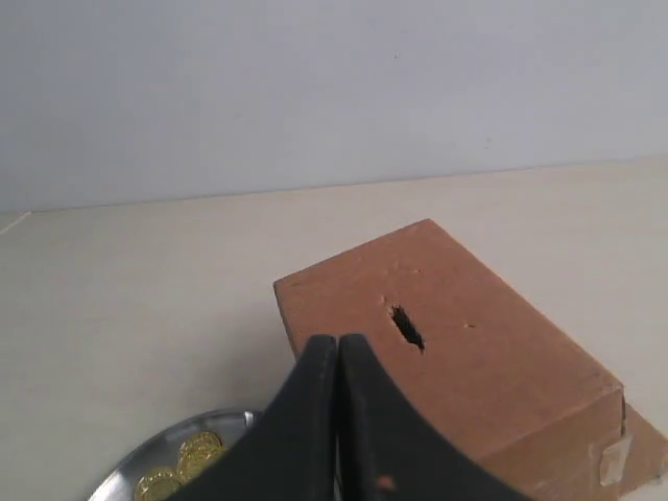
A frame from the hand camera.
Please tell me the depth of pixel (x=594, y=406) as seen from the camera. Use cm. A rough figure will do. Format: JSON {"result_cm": 24}
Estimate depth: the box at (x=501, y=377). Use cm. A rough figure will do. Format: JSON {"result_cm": 26}
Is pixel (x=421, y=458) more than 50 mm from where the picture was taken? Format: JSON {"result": true}
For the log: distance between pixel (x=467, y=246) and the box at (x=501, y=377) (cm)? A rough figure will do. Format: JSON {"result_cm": 29}
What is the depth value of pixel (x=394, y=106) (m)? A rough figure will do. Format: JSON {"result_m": 0.65}
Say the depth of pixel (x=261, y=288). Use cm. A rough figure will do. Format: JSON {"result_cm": 58}
